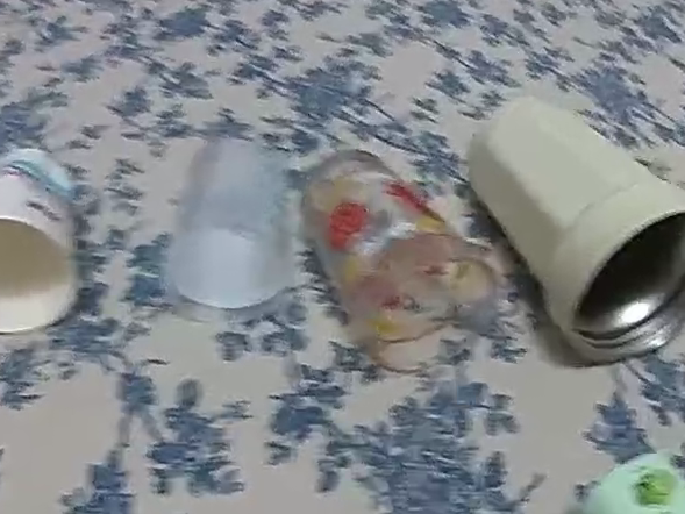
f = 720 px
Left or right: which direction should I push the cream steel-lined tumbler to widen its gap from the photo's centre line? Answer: Right
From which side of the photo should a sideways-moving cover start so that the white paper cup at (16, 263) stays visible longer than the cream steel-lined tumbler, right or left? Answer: Right
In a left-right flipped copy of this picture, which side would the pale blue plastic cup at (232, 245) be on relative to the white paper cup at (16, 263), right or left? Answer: Left
